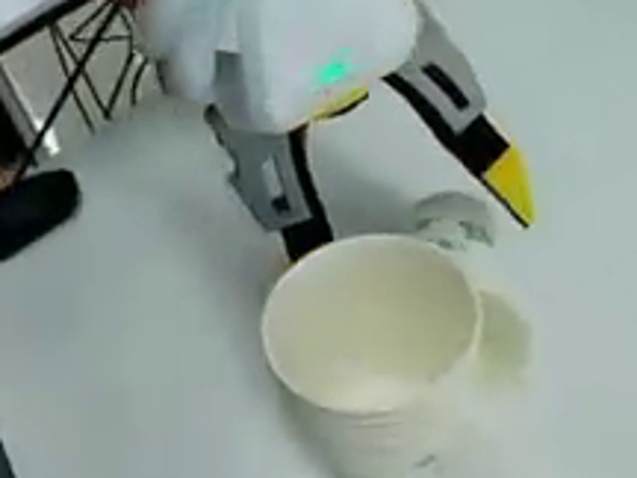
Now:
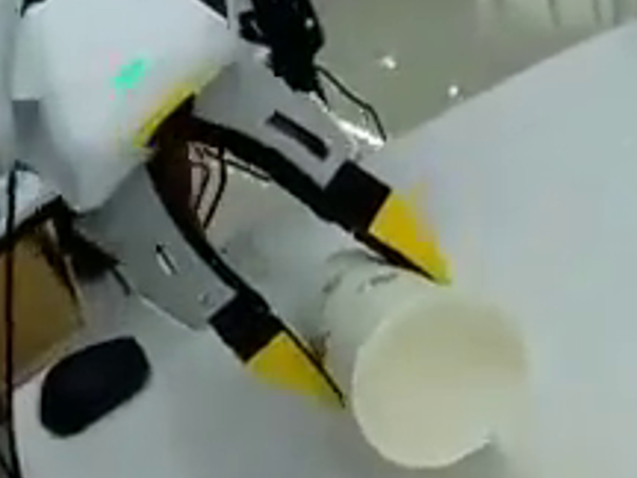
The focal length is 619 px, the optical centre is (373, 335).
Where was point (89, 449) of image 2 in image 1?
[27, 273]
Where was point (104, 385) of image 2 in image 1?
[38, 214]
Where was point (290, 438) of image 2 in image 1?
[216, 246]
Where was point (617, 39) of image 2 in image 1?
out of view
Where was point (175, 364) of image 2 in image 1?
[108, 193]
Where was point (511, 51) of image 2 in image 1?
out of view
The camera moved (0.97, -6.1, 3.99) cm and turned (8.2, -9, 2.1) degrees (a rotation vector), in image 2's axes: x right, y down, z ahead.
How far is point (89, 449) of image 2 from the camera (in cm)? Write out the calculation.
Match in image 1: (27, 273)
Lens distortion: too large to triangulate
Estimated depth ~ 41.1 cm
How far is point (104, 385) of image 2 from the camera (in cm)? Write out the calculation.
Match in image 1: (38, 214)
Lens distortion: too large to triangulate
Estimated depth ~ 43.1 cm
